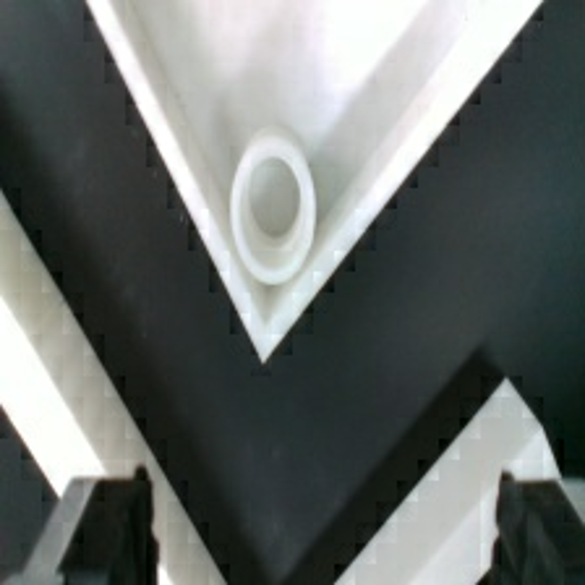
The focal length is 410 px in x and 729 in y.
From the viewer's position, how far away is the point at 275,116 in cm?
17.7

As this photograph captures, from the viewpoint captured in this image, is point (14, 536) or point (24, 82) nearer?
point (24, 82)

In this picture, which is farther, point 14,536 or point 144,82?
point 14,536

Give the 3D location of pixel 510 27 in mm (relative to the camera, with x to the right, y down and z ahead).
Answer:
(80, -55, 156)

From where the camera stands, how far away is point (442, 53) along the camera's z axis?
0.576 ft

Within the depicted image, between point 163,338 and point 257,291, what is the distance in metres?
0.049

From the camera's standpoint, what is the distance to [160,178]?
0.179 meters

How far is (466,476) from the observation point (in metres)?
0.191

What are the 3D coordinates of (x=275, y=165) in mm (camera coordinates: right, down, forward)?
(-9, -30, 178)

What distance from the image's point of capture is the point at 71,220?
0.180 m

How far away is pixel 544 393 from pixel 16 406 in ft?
0.776

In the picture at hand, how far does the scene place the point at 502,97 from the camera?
18.0 cm

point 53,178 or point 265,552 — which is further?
point 265,552

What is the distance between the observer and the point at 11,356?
0.161 metres

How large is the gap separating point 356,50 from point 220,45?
5.7 cm

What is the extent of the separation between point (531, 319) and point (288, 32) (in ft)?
0.447

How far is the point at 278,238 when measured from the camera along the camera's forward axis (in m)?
0.182
